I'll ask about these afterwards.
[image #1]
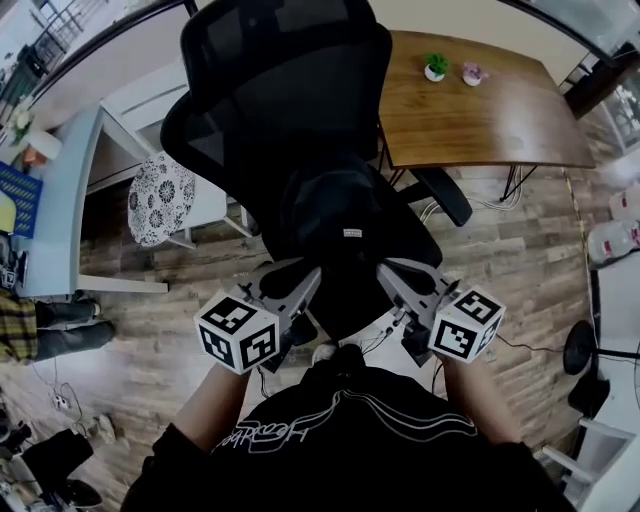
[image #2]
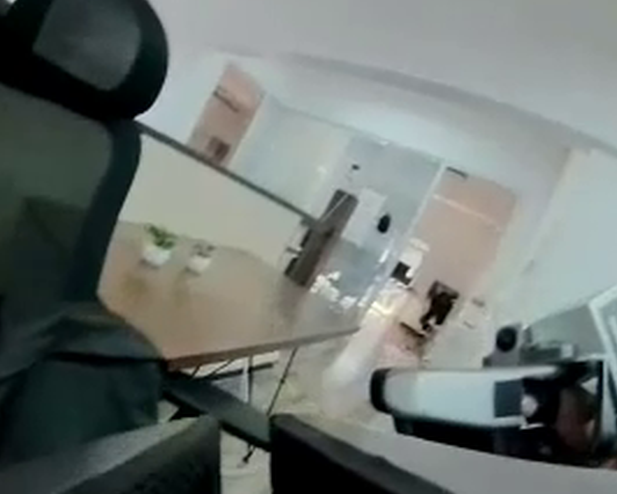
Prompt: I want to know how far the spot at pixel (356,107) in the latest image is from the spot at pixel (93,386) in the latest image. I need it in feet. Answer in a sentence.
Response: The spot at pixel (356,107) in the latest image and the spot at pixel (93,386) in the latest image are 13.2 feet apart.

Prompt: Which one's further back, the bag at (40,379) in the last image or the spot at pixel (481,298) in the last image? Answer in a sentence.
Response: From the camera's viewpoint, the farther of the bag at (40,379) in the last image and the spot at pixel (481,298) in the last image is the spot at pixel (481,298) in the last image.

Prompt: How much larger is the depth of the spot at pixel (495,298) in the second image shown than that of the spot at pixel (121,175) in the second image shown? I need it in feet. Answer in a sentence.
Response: Relative to the camera, the spot at pixel (495,298) in the second image shown is deeper than the spot at pixel (121,175) in the second image shown by 7.1 feet.

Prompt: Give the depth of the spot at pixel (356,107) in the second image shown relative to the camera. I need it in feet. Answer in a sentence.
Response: As far as I can tell, the spot at pixel (356,107) in the second image shown is 12.5 feet from the camera.

